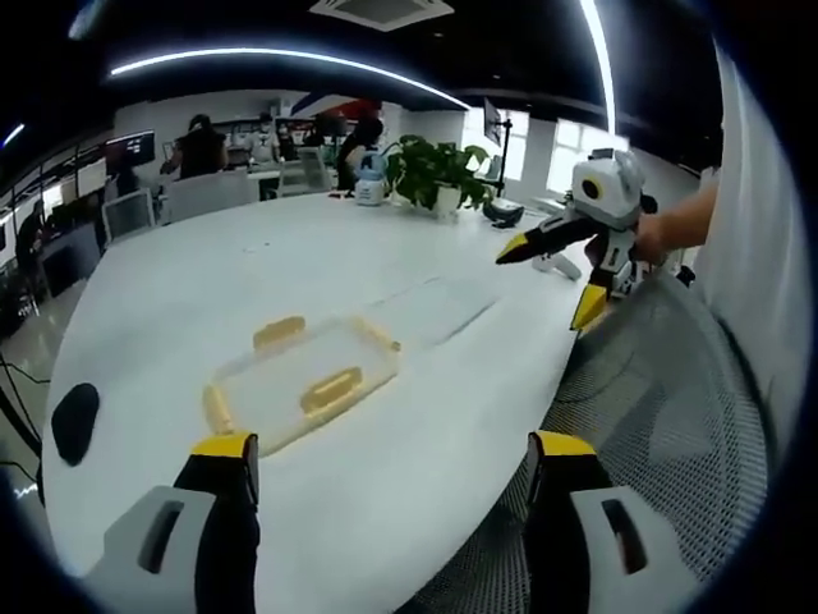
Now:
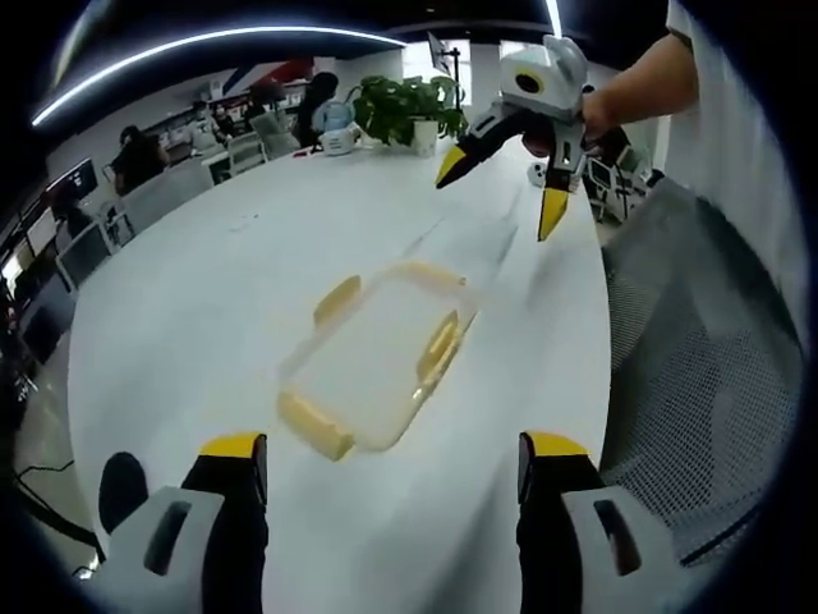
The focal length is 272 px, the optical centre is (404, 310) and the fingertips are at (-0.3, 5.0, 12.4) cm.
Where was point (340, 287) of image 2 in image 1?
[280, 322]
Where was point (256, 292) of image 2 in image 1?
[233, 308]
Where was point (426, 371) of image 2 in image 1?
[310, 407]
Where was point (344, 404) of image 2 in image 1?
[247, 411]
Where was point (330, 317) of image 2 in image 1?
[268, 344]
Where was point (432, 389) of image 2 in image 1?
[322, 424]
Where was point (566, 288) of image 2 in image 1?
[510, 373]
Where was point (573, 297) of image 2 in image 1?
[510, 382]
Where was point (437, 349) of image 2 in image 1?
[326, 393]
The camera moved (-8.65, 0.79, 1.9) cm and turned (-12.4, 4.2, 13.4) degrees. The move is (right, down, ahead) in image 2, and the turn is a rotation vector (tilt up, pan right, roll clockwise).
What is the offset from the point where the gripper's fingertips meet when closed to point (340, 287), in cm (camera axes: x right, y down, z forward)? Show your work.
Match in image 1: (280, 322)
Lens distortion: too large to triangulate
Depth by eye ≈ 22.3 cm
Right of the camera ≈ -5.4 cm
Down from the camera ≈ -1.9 cm
Offset = (right, down, depth) - fingertips = (-5.4, -1.9, 22.3) - (-0.3, 5.0, 12.4) = (-5.1, -6.9, 9.9) cm
Is that point where the fingertips would close? no
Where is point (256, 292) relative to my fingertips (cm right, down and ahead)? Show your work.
Match in image 1: (233, 308)
Lens distortion: too large to triangulate
Depth by eye ≈ 28.2 cm
Right of the camera ≈ -17.3 cm
Down from the camera ≈ -2.1 cm
Offset = (right, down, depth) - fingertips = (-17.3, -2.1, 28.2) - (-0.3, 5.0, 12.4) = (-17.0, -7.1, 15.8) cm
Is that point where the fingertips would close? no
